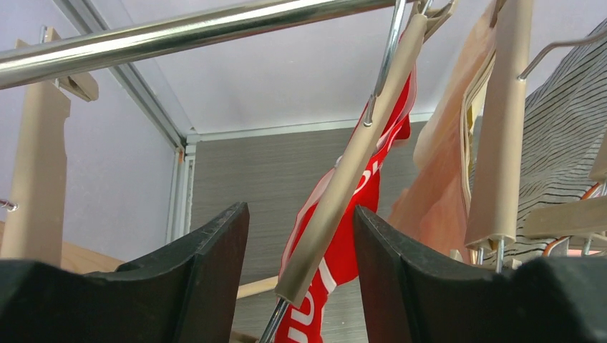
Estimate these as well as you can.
**Could you estimate how far the surface at (279, 181) is from the camera? Answer in millimeters. No need to be exact. Just the number.**
686

**how far between the surface at (113, 86) and the surface at (404, 240)
Answer in millimeters. No need to be exact. Just the number.**
592

**How far from the camera would you say the surface at (404, 240) is? Answer in millimeters. No need to be exact. Just the number.**
96

